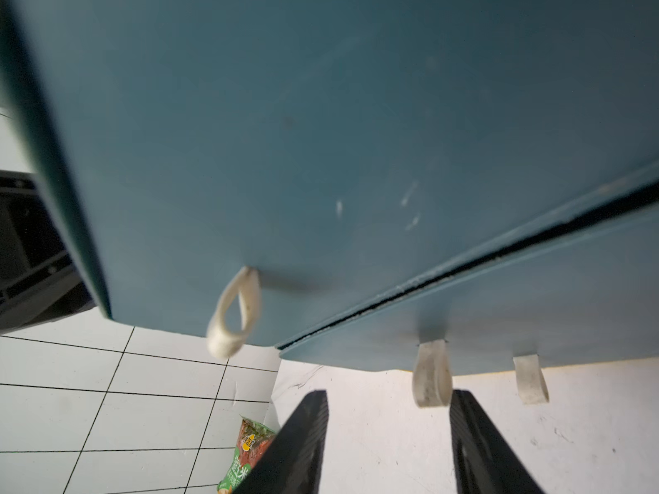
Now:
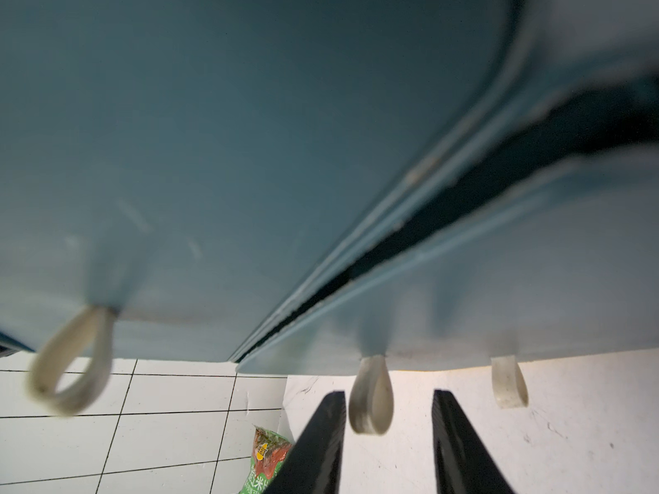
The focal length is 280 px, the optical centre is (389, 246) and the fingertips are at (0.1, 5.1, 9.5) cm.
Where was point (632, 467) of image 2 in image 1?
[632, 469]
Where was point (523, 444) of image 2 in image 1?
[529, 446]
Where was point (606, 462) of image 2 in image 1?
[608, 465]
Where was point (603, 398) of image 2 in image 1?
[608, 408]
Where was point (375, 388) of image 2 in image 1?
[439, 367]
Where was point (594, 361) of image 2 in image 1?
[602, 375]
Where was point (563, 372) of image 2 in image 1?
[573, 383]
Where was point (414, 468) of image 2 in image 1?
[417, 465]
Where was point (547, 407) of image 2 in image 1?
[555, 414]
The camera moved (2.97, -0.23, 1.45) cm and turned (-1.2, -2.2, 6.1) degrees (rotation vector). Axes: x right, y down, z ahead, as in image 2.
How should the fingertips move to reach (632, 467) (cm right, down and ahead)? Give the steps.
Match in image 1: (632, 469)
Lens distortion: small
With the camera's turn undone = (632, 469) rotated by (1.2, 2.2, -6.1) degrees = (670, 439)
Parallax in x = 670 − 632 = 38 px
Pixels from centre = 670 − 389 = 281 px
Depth = (focal length × move right − pixels from centre × move ahead) / parallax = (280 × 2.97 − 281 × 1.45) / 38 = (831.6 − 407.45) / 38 = 424.15 / 38 = 11.2 cm
Right of the camera ≈ 9.8 cm
Down from the camera ≈ 8.3 cm
Offset = (right, down, depth) − fingertips = (9.8, 8.3, 11.2) − (0.1, 5.1, 9.5) = (9.7, 3.2, 1.7) cm
Would the fingertips close on that exact spot? no
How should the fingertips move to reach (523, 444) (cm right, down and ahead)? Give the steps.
Match in image 1: (529, 446)
Lens distortion: small
With the camera's turn undone = (529, 446) rotated by (1.2, 2.2, -6.1) degrees = (561, 425)
Parallax in x = 561 − 523 = 38 px
Pixels from centre = 561 − 389 = 172 px
Depth = (focal length × move right − pixels from centre × move ahead) / parallax = (280 × 2.97 − 172 × 1.45) / 38 = (831.6 − 249.4) / 38 = 582.2 / 38 = 15.3 cm
Right of the camera ≈ 7.3 cm
Down from the camera ≈ 10.1 cm
Offset = (right, down, depth) − fingertips = (7.3, 10.1, 15.3) − (0.1, 5.1, 9.5) = (7.2, 5.0, 5.8) cm
Would the fingertips close on that exact spot? no
